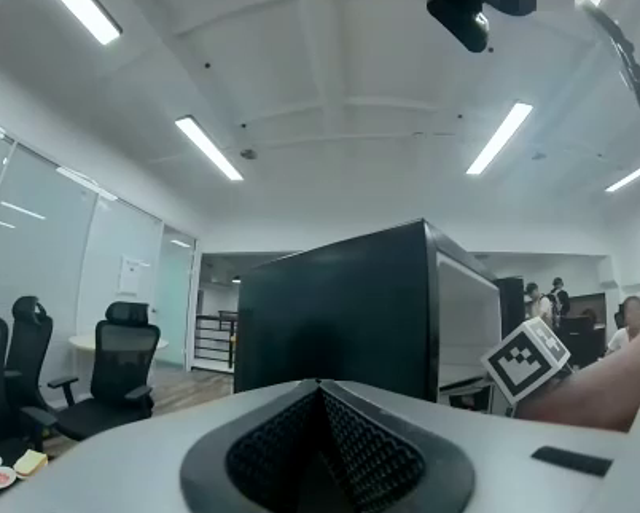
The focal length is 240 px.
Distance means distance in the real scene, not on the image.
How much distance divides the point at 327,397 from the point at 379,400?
0.92 inches

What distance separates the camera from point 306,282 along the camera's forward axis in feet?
0.934

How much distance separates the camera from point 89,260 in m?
2.086

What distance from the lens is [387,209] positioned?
3752 mm

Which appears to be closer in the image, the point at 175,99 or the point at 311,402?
the point at 311,402

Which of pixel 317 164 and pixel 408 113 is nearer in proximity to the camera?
pixel 408 113

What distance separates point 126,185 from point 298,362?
3.624 meters

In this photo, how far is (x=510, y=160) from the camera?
315.6 cm

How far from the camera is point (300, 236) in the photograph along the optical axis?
3880 mm

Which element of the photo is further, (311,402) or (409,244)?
(409,244)

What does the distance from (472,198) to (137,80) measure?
16.398 ft

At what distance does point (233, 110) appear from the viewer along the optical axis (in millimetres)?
2945

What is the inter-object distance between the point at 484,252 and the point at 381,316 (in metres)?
4.133

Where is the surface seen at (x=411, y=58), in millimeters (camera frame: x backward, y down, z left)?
(-2111, -2159, -1000)

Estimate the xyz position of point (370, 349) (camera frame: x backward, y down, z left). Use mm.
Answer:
(-200, 81, -44)

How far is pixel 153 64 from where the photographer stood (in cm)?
187.1

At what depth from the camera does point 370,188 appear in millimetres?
3866

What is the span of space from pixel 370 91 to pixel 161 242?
360.4cm

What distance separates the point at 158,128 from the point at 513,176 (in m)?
5.696

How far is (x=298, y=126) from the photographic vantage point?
10.750 feet

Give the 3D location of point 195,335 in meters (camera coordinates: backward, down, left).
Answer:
(-3.908, 1.419, 2.251)

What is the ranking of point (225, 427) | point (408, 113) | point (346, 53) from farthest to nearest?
point (408, 113)
point (346, 53)
point (225, 427)

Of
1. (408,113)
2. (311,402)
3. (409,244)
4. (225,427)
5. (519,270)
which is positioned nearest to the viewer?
(225,427)
